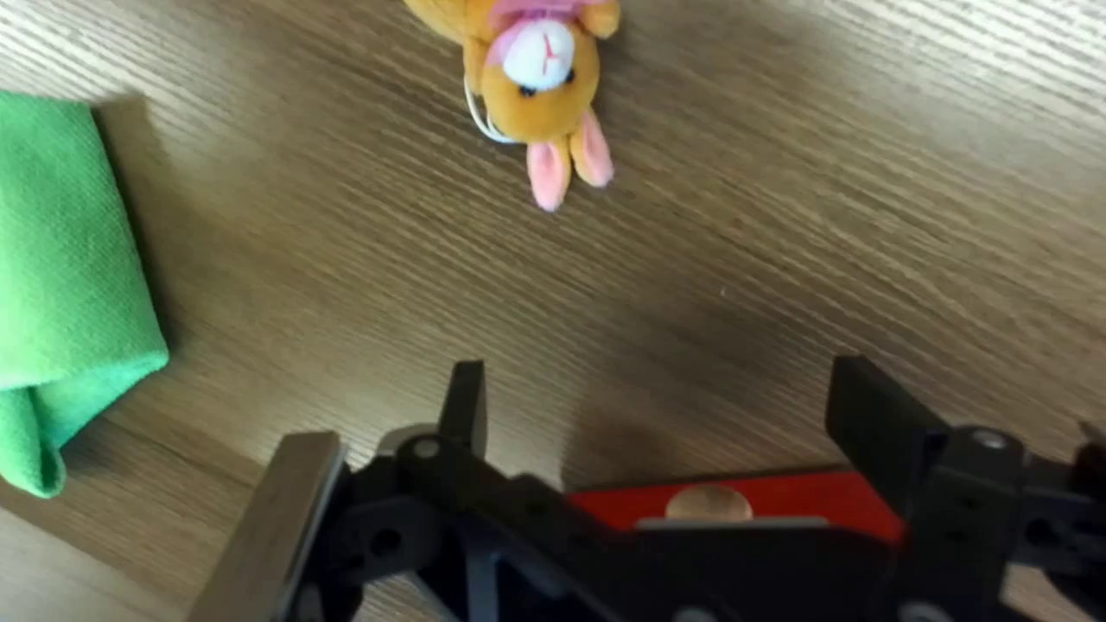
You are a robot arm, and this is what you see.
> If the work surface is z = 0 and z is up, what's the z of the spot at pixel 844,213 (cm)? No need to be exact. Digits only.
0
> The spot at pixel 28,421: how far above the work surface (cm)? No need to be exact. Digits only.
3
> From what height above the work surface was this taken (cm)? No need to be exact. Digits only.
21
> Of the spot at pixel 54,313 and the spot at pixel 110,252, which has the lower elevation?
spot at pixel 110,252
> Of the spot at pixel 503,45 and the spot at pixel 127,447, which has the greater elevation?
spot at pixel 503,45
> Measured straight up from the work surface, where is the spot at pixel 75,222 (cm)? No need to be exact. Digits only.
2
